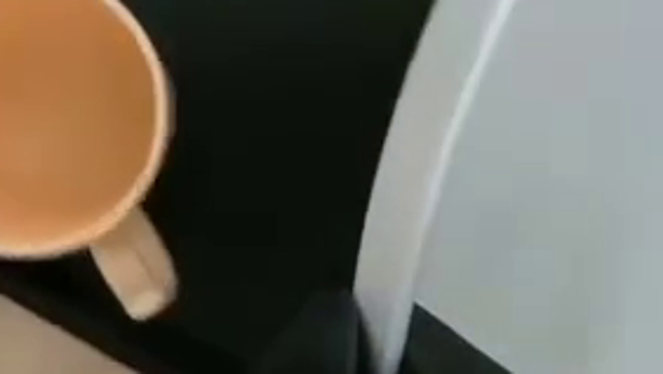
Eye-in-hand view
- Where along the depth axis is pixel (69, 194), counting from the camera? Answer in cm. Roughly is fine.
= 29
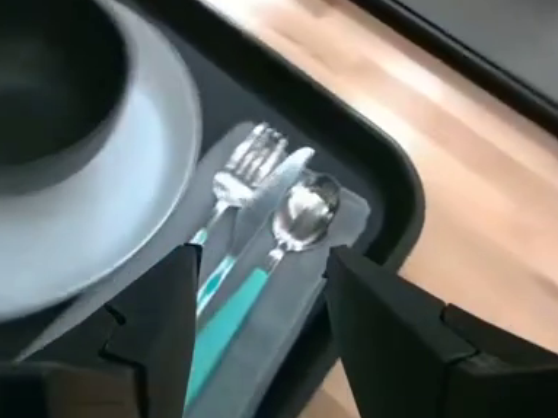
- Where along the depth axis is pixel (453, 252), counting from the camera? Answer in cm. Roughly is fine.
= 36
